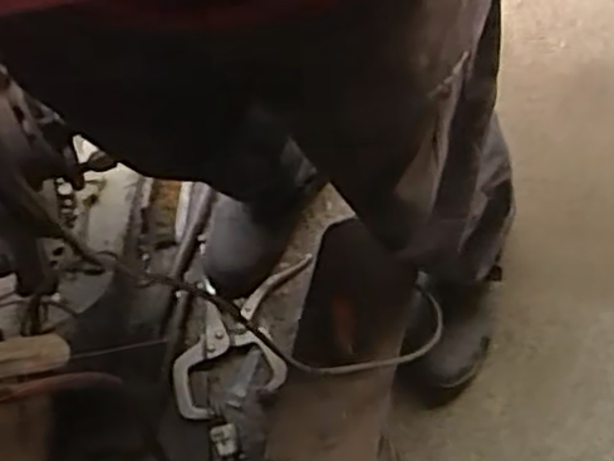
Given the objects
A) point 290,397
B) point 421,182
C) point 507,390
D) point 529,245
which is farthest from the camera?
point 529,245

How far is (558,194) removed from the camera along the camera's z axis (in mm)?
1275

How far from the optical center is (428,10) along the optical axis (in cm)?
52.4

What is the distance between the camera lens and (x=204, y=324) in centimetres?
123.2

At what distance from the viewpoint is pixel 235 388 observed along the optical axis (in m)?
1.22

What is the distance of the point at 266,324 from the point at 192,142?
1.505 feet

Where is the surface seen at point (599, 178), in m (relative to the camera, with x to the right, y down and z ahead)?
(0.466, -0.082, 1.257)

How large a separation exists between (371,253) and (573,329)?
0.41m

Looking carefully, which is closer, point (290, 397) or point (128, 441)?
point (290, 397)

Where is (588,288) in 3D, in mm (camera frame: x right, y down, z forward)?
(435, 89, 1222)

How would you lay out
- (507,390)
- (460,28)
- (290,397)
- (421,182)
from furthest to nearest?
(507,390), (290,397), (421,182), (460,28)

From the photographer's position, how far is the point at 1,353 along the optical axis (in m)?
0.49

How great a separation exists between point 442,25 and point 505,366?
72.4cm

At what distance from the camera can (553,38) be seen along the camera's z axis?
1288 millimetres

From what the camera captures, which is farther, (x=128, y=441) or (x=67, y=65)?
(x=128, y=441)

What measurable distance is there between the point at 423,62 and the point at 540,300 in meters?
0.78

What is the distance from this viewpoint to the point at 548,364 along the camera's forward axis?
1208 millimetres

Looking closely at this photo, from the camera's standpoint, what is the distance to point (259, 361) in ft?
4.02

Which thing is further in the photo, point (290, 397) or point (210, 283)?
point (210, 283)

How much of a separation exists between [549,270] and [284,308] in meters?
0.42

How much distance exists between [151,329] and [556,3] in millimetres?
810

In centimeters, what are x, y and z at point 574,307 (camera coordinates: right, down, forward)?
(41.2, 11.8, 122.0)

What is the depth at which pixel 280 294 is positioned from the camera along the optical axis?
48.99 inches
